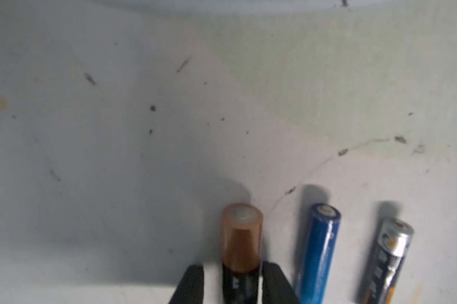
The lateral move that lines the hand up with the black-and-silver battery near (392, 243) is 57 millimeters right.
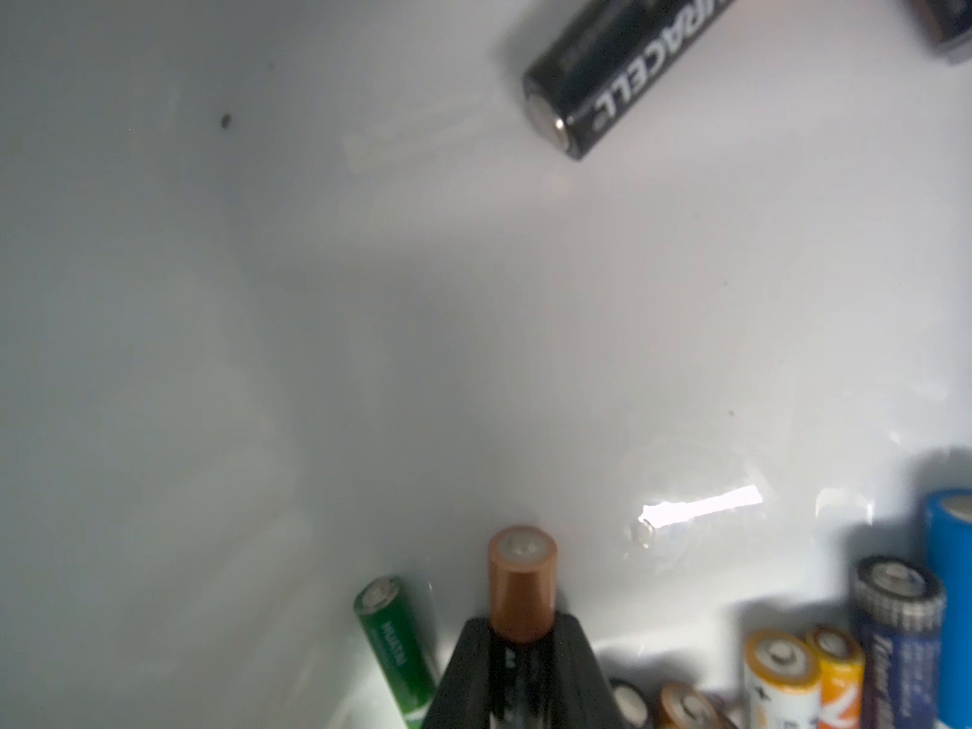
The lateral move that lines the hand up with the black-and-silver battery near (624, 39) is 14 millimeters right.
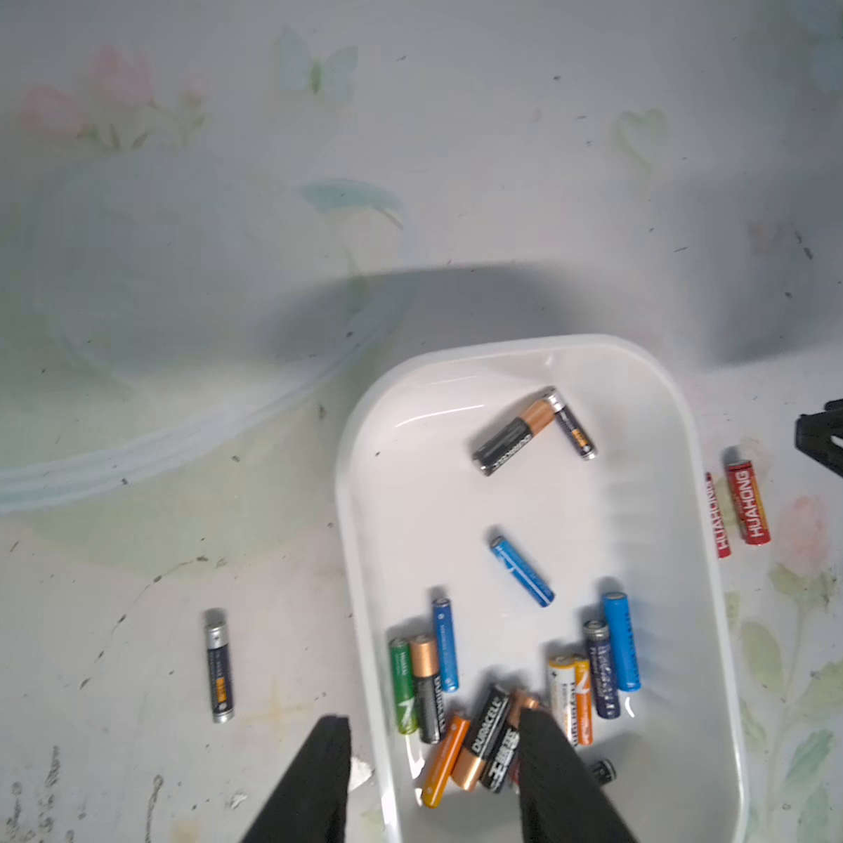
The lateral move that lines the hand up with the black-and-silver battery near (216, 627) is 102 millimeters left.
